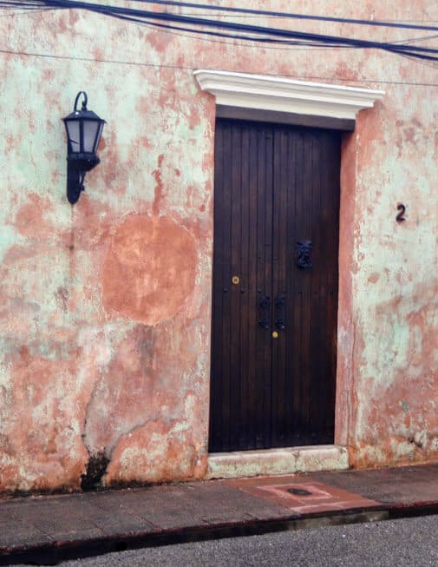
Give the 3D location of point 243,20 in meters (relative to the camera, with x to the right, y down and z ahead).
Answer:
(0.22, -2.33, 7.97)

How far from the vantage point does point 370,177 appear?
338 inches

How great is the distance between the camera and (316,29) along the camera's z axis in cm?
831

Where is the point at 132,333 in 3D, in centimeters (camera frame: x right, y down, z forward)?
(-73, 42, 754)

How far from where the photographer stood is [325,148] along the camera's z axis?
8.62 meters

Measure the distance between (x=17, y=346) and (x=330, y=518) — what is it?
276 cm

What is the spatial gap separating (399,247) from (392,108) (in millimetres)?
1333

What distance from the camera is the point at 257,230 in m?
8.27

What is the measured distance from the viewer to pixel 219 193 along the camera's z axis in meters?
8.10

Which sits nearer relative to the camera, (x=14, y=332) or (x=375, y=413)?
(x=14, y=332)

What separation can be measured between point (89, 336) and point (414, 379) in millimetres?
3377

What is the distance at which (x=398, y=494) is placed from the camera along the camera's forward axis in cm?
751

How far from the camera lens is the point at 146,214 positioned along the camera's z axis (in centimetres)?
757

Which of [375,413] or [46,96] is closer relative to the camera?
[46,96]

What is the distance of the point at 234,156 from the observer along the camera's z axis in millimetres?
8172

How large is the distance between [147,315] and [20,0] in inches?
107

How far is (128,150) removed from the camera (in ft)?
24.6

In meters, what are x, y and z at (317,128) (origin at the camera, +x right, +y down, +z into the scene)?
(0.93, -1.46, 8.52)

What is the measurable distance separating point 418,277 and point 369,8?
2631 mm

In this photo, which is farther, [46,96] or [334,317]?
[334,317]

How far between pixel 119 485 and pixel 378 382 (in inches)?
109
